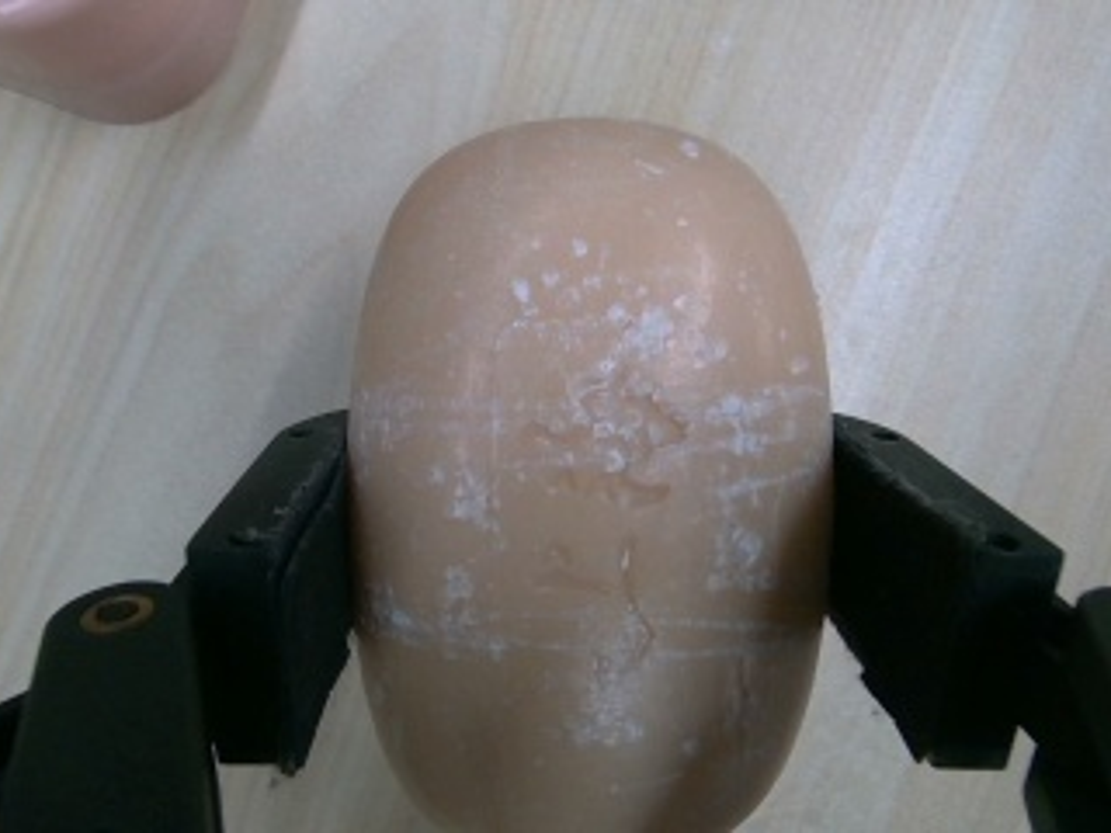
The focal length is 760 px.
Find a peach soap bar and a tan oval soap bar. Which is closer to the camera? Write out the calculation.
Peach soap bar: at (116, 60), depth ≈ 11.2 cm
Tan oval soap bar: at (591, 414), depth ≈ 7.3 cm
Compare the depths: 7.3 < 11.2
Closer to the camera: tan oval soap bar
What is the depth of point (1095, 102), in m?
0.135
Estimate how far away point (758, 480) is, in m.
0.077
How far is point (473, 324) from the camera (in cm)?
7.5
